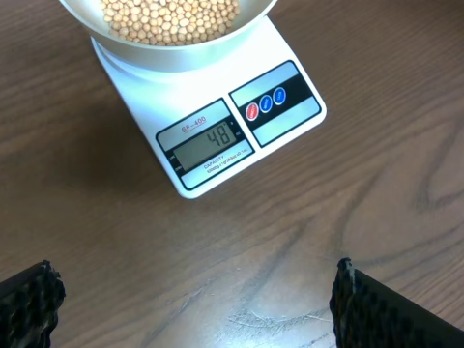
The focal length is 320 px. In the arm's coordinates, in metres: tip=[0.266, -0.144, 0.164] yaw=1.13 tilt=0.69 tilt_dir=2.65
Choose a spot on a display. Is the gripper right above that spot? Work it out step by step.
Display: pixel (217, 138)
Spot straight below the gripper: (189, 262)
Offset right in the image: about 0.023 m
Offset up in the image: about 0.103 m
Image right, in the arm's axes = (cos(yaw), sin(yaw)) = (cos(1.13), sin(1.13)) = (0.427, 0.904)
Image up, in the arm's axes = (-sin(yaw), cos(yaw)) = (-0.904, 0.427)
Move = offset right * image right + offset up * image up = 0.023 * (0.427, 0.904) + 0.103 * (-0.904, 0.427) = (-0.083, 0.065) m
Goal = tip + move = (0.266, -0.144) + (-0.083, 0.065) = (0.183, -0.079) m
Distance to move = sqrt((-0.083)^2 + 0.065^2) = 0.105 m
Lined up (within 0.02 m)? 0.105 >= 0.02, so no
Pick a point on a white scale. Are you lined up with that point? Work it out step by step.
White scale: pixel (219, 112)
Spot straight below the gripper: (189, 262)
Offset right in the image: about 0.025 m
Offset up in the image: about 0.126 m
Image right, in the arm's axes = (cos(yaw), sin(yaw)) = (cos(1.13), sin(1.13)) = (0.427, 0.904)
Image up, in the arm's axes = (-sin(yaw), cos(yaw)) = (-0.904, 0.427)
Move = offset right * image right + offset up * image up = 0.025 * (0.427, 0.904) + 0.126 * (-0.904, 0.427) = (-0.103, 0.076) m
Goal = tip + move = (0.266, -0.144) + (-0.103, 0.076) = (0.163, -0.068) m
Distance to move = sqrt((-0.103)^2 + 0.076^2) = 0.128 m
Lined up (within 0.02 m)? 0.128 >= 0.02, so no
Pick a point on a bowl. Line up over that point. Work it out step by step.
Bowl: pixel (161, 58)
Spot straight below the gripper: (189, 262)
Offset right in the image: about -0.021 m
Offset up in the image: about 0.133 m
Image right, in the arm's axes = (cos(yaw), sin(yaw)) = (cos(1.13), sin(1.13)) = (0.427, 0.904)
Image up, in the arm's axes = (-sin(yaw), cos(yaw)) = (-0.904, 0.427)
Move = offset right * image right + offset up * image up = -0.021 * (0.427, 0.904) + 0.133 * (-0.904, 0.427) = (-0.129, 0.038) m
Goal = tip + move = (0.266, -0.144) + (-0.129, 0.038) = (0.137, -0.106) m
Distance to move = sqrt((-0.129)^2 + 0.038^2) = 0.134 m
Lined up already (within 0.02 m)? 0.134 >= 0.02, so no
